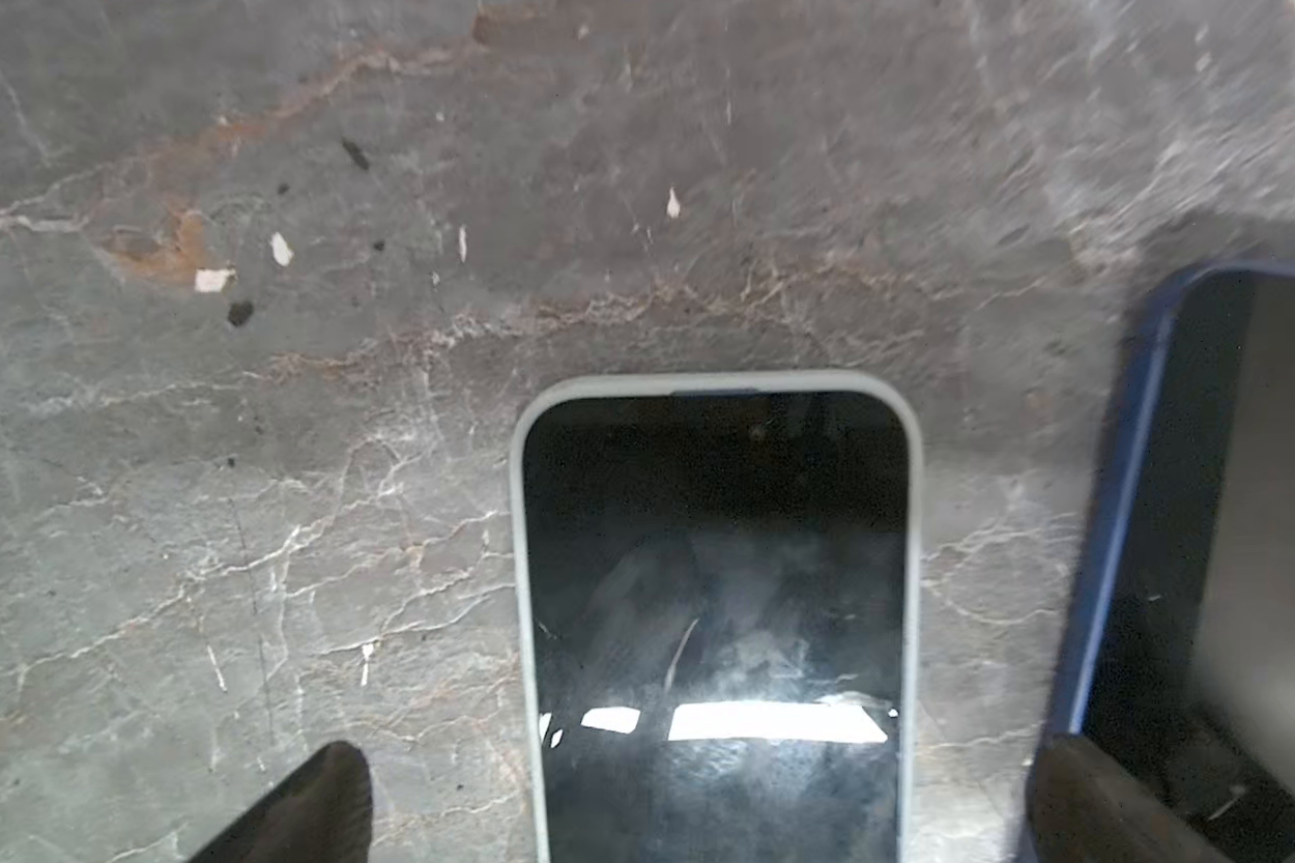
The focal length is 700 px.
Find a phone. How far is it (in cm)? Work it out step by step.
Position in the image: (715, 499)
Endpoints: (527, 709), (914, 709)
Apparent span = 914 - 527 = 387 px
Actual span ≈ 8.0 cm
Distance = focal length × actual span / apparent span = 700 × 8.0 / 387 = 14.5 cm
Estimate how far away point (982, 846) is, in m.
0.150
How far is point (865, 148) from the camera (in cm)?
12.8
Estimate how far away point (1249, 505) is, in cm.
13.1
